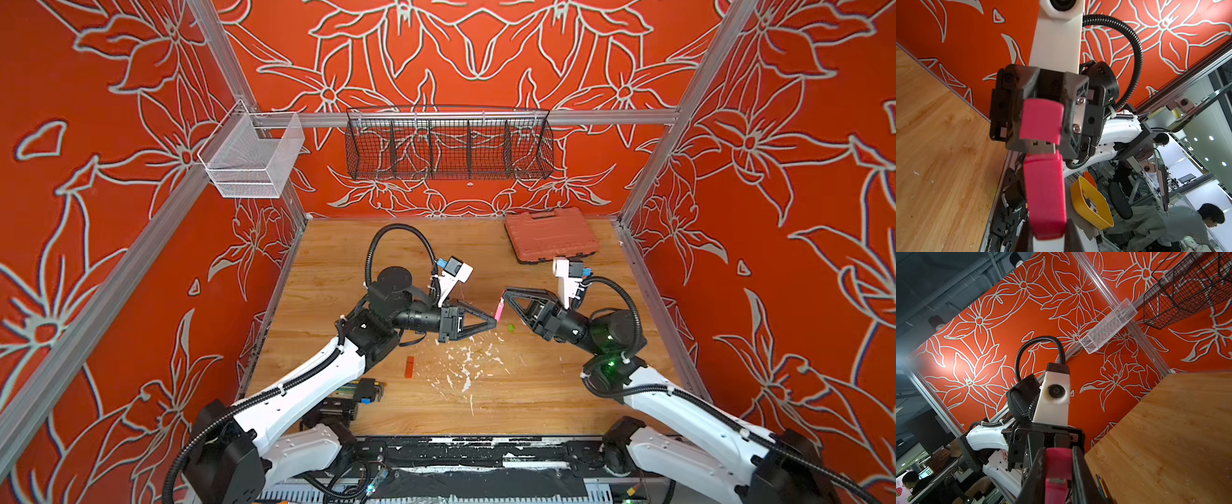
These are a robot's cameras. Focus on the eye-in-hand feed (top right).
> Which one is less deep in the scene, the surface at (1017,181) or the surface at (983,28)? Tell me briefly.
Pretty sure it's the surface at (1017,181).
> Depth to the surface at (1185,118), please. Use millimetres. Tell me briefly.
Roughly 590 mm.
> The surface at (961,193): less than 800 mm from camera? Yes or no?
Yes.
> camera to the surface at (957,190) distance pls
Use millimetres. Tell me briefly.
The surface at (957,190) sits about 384 mm away.
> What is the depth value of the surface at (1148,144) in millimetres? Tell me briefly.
I'd estimate 459 mm.
